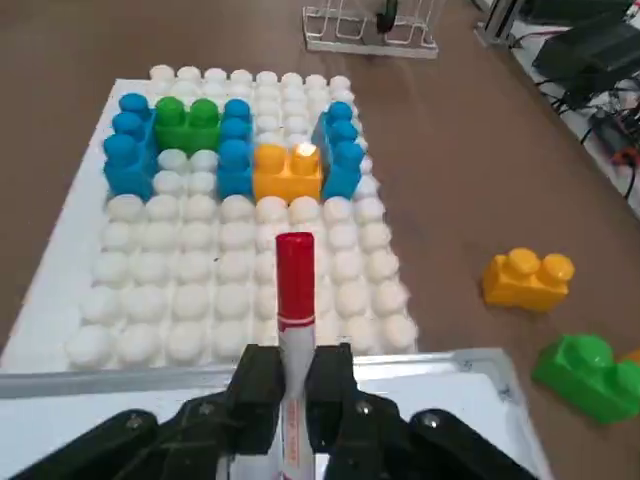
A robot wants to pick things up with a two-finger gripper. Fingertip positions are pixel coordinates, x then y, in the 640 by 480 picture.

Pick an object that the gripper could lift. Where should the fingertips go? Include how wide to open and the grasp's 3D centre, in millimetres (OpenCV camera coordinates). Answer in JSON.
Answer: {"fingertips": [[500, 248], [551, 322]], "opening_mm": 81, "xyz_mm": [186, 36, 354]}

